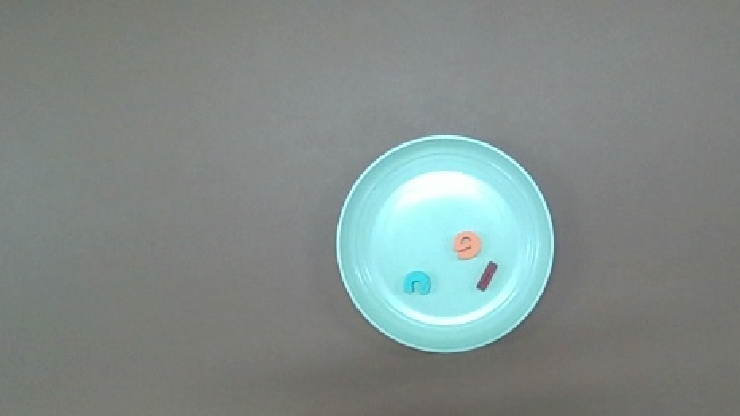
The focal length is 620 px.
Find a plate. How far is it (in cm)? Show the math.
Location: (446, 227)
Opposite edges: (338, 243), (553, 243)
Apparent size = 553 − 338 = 215 px
Physical size ≈ 19.6 cm
Depth = focal length × physical size / apparent size = 620 × 19.6 / 215 = 56.5 cm
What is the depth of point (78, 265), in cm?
58.9
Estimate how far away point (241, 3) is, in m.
0.560
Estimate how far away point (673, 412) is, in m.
0.605
